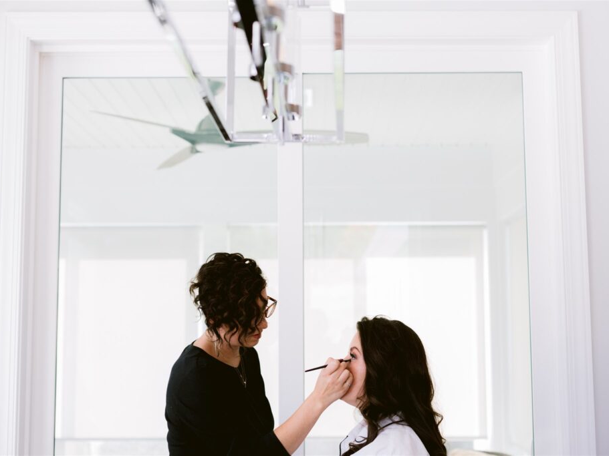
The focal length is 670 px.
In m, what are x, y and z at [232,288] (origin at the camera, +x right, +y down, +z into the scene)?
(-0.19, 0.15, 1.72)

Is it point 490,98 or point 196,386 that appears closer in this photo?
point 196,386

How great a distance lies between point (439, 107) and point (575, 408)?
3.37 ft

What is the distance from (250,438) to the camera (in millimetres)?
1640

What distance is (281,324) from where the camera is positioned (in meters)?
2.12

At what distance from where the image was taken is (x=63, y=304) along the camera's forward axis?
216 cm

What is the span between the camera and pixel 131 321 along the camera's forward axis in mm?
2143

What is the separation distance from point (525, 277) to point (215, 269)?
103 cm

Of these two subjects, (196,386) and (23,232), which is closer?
(196,386)

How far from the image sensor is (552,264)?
2.11 meters

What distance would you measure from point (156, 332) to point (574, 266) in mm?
1325

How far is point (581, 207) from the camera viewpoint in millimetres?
2079

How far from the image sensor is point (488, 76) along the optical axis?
2.21 m

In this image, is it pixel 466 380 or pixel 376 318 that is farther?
pixel 466 380

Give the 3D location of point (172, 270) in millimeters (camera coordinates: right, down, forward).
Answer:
(-421, 137, 2143)

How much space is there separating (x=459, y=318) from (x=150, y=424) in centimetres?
103

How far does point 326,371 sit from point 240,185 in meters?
0.75

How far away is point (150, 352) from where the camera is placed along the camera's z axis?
6.98 ft

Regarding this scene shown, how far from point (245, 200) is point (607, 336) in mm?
1206

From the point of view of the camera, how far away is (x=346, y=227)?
7.05 feet

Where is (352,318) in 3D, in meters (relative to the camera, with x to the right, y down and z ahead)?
(0.15, 0.29, 2.14)
